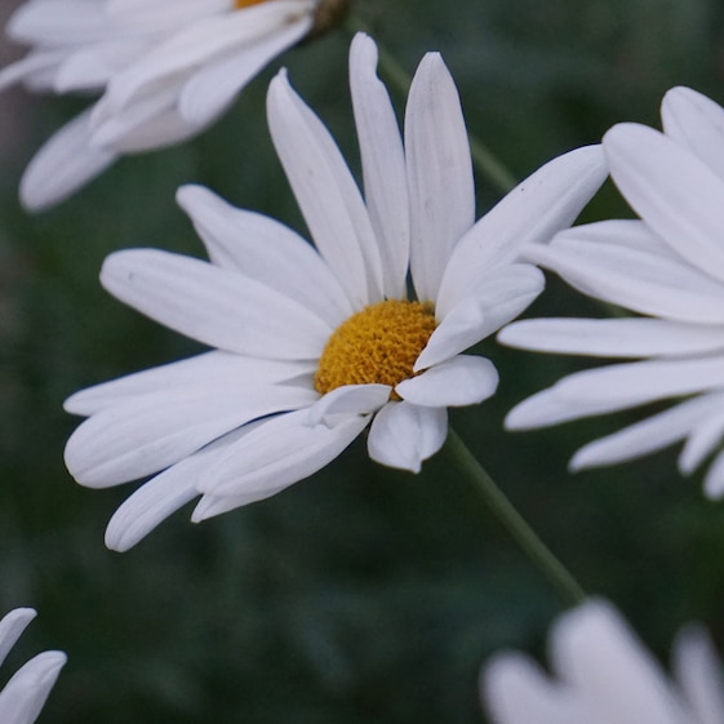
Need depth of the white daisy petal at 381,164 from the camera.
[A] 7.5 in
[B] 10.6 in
A
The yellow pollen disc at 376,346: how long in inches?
0.5 in.
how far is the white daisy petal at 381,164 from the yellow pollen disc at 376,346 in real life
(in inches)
0.6 in.
